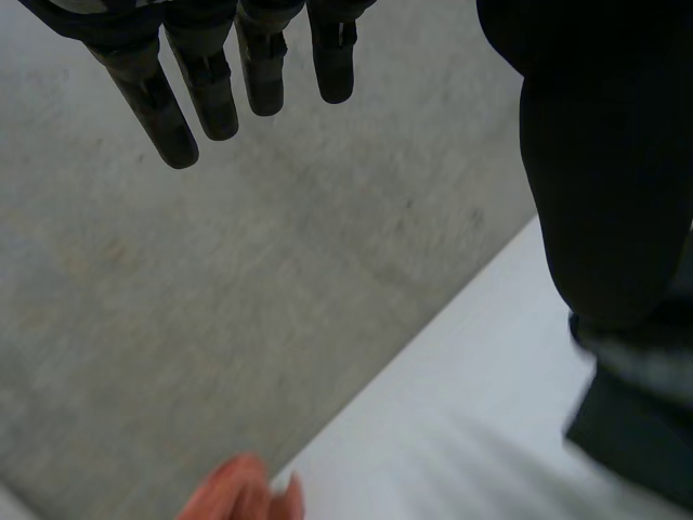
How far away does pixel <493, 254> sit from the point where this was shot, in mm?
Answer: 730 millimetres
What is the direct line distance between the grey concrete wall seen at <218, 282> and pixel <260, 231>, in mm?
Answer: 100 millimetres
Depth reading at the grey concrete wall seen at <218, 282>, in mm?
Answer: 641 millimetres
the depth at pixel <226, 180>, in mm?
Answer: 647 millimetres
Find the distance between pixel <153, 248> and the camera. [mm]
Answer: 624 millimetres
